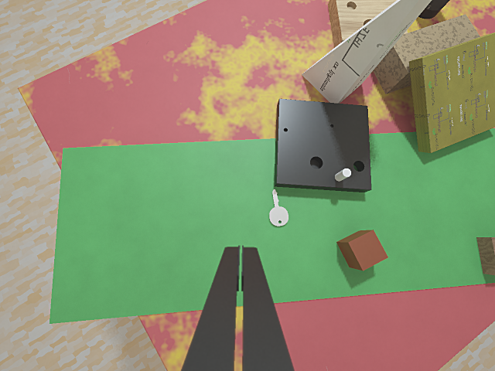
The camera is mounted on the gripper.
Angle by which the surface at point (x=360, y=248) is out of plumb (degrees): 90°
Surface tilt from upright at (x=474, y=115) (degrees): 63°
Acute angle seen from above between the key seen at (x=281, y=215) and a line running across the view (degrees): 82°
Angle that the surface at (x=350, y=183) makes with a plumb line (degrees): 90°
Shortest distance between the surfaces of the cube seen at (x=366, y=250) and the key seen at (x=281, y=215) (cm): 6 cm
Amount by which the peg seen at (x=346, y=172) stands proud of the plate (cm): 2 cm
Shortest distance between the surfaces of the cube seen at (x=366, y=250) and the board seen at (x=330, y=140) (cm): 5 cm
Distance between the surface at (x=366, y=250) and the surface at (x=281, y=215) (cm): 10 cm
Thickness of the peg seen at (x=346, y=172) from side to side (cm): 1 cm
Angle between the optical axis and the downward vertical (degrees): 12°
